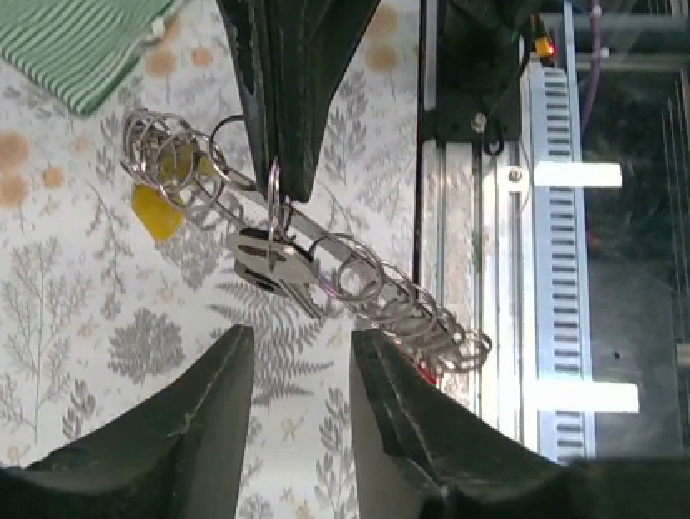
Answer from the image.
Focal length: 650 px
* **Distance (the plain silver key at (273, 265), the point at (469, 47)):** 42 centimeters.
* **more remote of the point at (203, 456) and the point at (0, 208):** The point at (0, 208).
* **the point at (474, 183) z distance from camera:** 54 centimeters.
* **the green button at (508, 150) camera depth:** Not in frame.
